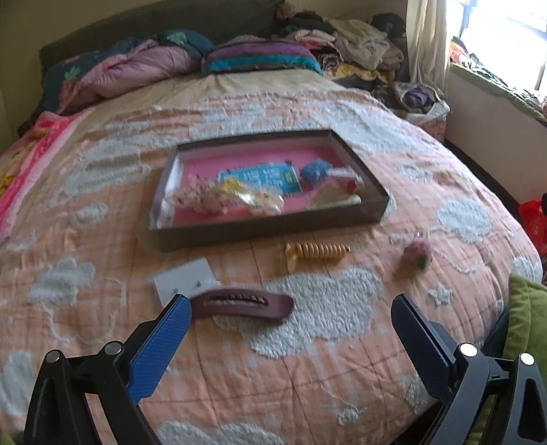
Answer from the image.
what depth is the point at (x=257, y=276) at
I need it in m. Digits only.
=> 0.260
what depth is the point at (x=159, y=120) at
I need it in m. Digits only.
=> 0.584
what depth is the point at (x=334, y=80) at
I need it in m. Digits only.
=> 1.458
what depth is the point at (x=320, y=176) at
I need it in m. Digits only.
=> 0.352
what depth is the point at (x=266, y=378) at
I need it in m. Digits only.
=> 0.188
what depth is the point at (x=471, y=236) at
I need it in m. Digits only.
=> 0.305
